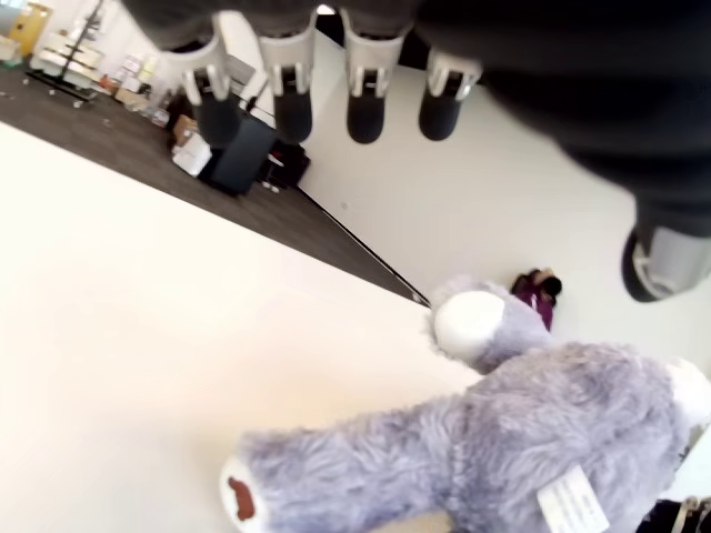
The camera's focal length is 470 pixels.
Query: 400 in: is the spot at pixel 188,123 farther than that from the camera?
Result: no
